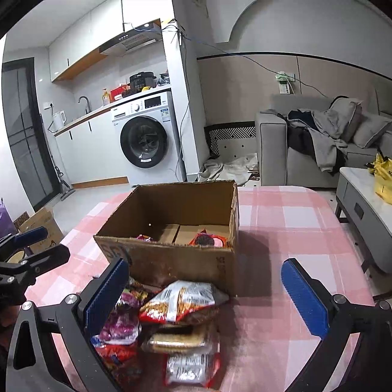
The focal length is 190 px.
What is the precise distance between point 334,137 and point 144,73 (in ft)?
6.266

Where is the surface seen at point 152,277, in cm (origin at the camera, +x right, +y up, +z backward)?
(-6.7, -12.2, -25.6)

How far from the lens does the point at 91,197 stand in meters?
2.037

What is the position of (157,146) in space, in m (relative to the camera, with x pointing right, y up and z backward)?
(-0.370, 0.481, -1.713)

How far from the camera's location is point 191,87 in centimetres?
157.5

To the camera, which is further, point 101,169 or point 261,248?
point 101,169

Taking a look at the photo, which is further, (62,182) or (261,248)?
(62,182)

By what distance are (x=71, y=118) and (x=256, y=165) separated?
8.975ft

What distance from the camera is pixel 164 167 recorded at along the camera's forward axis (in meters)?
1.825

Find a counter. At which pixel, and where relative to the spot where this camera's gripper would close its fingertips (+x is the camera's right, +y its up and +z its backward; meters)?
(287, 211), offset (0.206, 0.011, -0.269)

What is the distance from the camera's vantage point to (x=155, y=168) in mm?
1852

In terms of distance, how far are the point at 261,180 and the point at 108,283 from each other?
149.8cm

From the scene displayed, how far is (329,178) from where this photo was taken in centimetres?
117.0

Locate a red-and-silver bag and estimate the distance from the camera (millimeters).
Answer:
(183, 301), 171 millimeters

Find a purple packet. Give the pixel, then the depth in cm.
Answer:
[121, 325], 15.8 cm

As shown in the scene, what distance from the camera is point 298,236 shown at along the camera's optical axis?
31.8 cm

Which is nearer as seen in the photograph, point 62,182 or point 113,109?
point 113,109

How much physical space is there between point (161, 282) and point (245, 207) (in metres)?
0.271

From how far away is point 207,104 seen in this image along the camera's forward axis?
1895 mm

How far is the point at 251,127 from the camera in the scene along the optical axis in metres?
1.862
